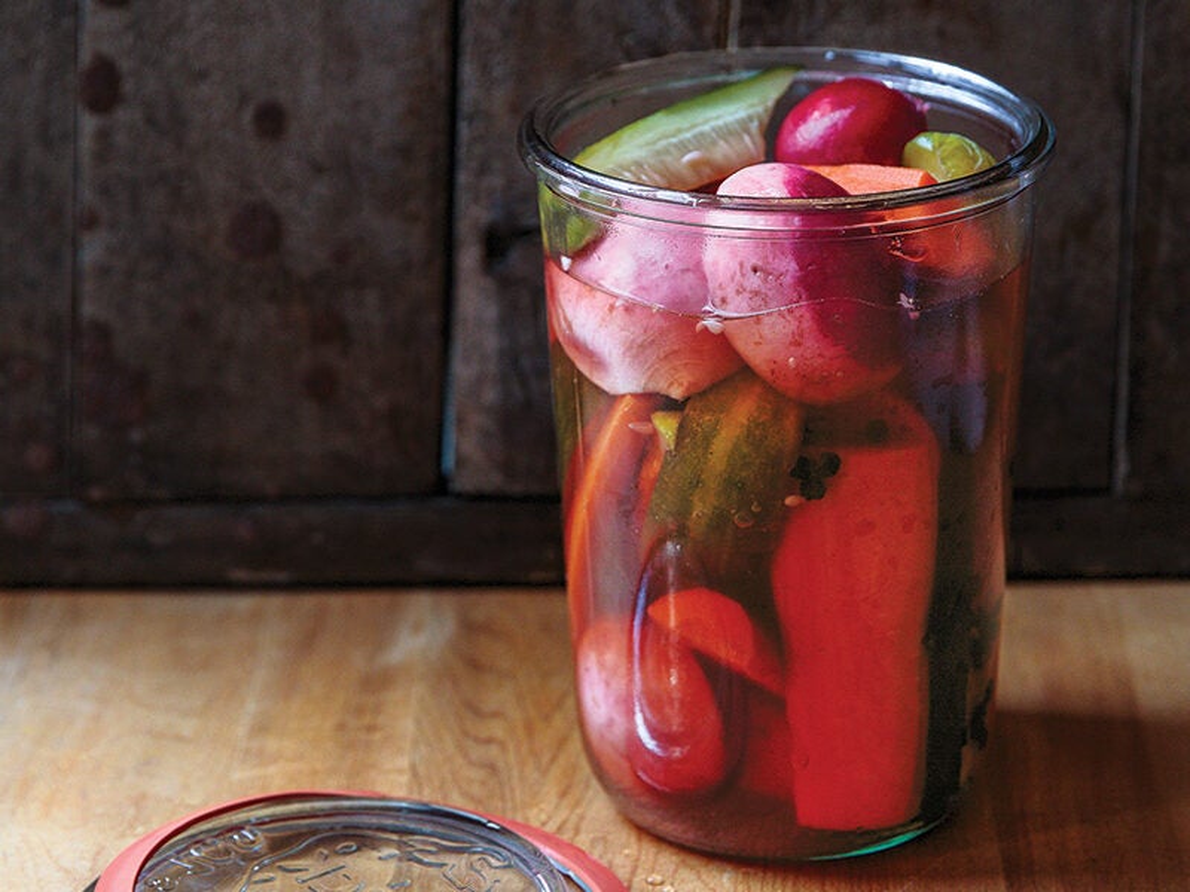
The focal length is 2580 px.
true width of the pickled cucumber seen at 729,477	2.5cm
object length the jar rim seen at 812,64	10.8cm
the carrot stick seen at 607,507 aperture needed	1.5cm
